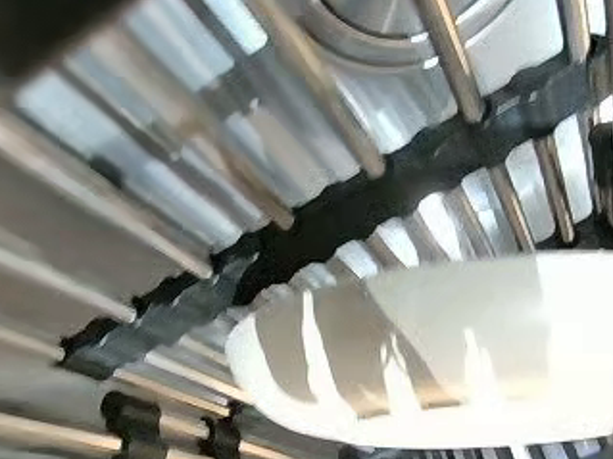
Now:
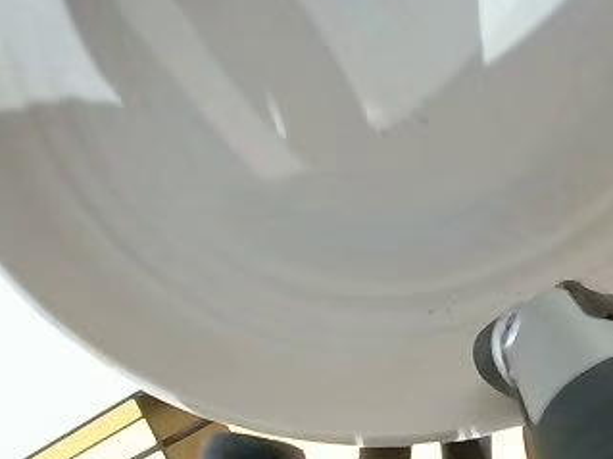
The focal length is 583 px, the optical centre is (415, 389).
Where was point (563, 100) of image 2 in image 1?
out of view
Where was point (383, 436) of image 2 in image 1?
moved
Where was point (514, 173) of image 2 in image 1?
out of view
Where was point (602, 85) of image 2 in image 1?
out of view
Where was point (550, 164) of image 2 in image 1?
out of view
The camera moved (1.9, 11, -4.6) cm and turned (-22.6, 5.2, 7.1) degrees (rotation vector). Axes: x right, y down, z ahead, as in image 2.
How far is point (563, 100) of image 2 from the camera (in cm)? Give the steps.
In image 1: out of view, so can't triangulate
Depth ≈ 12.7 cm
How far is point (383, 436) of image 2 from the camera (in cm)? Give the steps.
In image 1: it moved, so can't triangulate
Depth ≈ 11.6 cm
